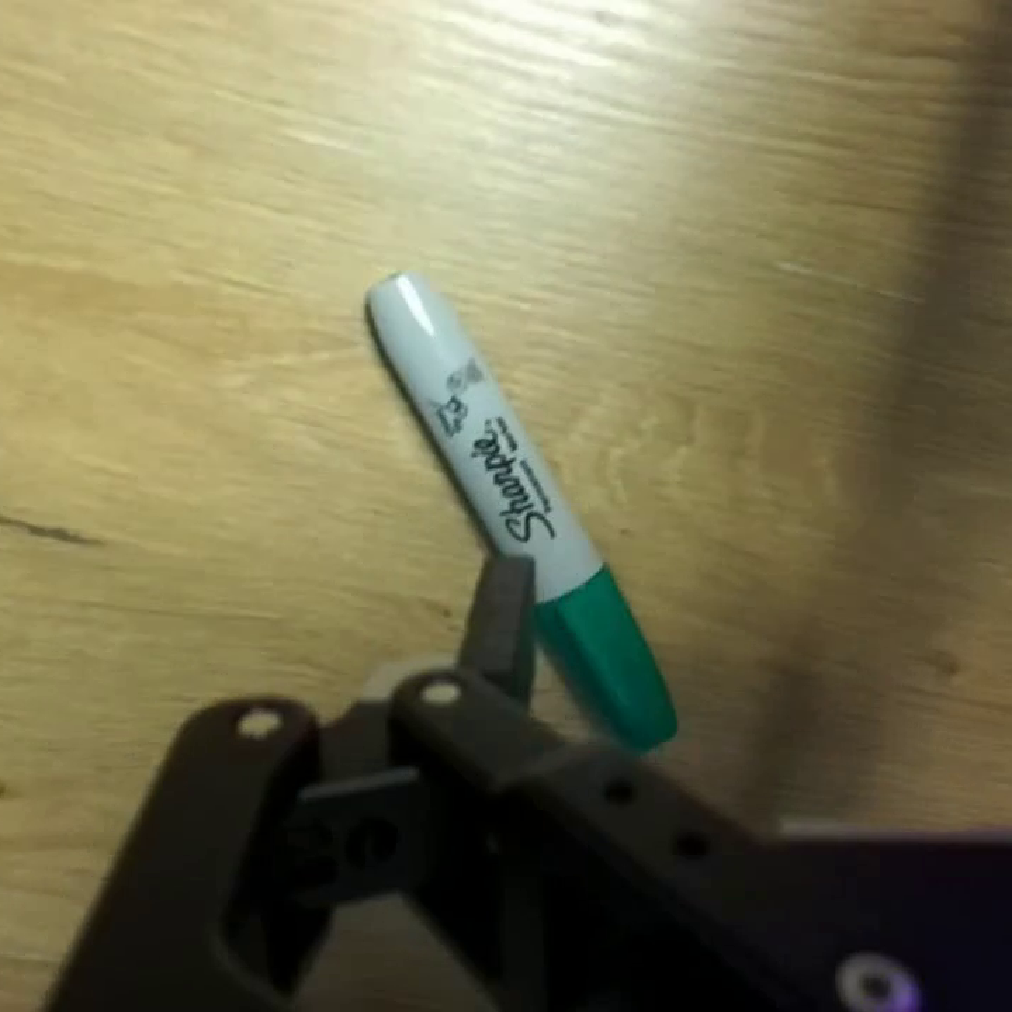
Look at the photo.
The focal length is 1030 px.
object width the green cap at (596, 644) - 2.3 centimetres
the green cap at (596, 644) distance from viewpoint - 26.8 centimetres
